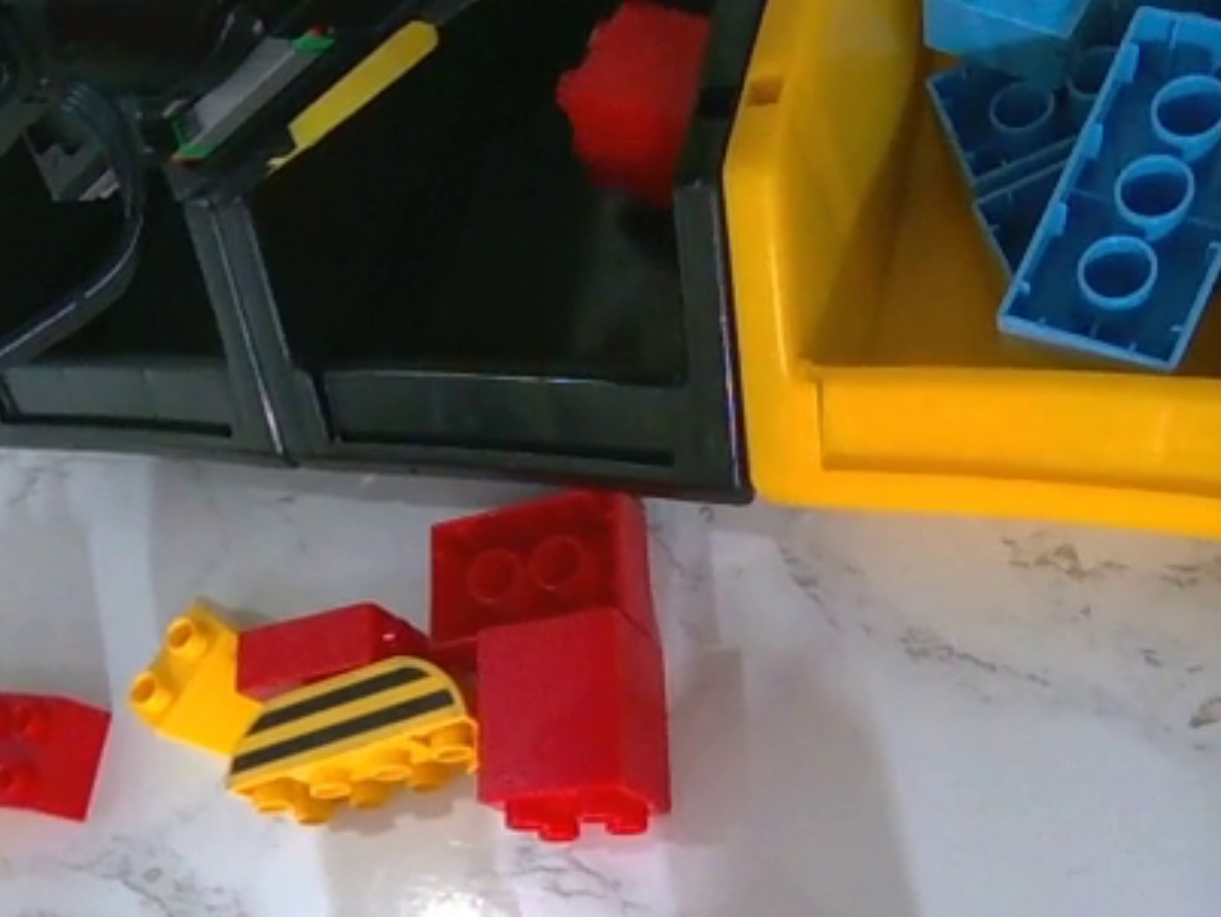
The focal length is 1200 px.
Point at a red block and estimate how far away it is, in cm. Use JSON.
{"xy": [4, 748], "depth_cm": 32.3}
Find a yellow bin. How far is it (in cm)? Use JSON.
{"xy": [888, 396], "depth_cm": 22.1}
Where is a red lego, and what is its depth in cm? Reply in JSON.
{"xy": [293, 654], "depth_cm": 27.8}
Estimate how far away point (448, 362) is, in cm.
26.8
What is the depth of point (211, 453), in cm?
31.5
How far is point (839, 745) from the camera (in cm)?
25.2
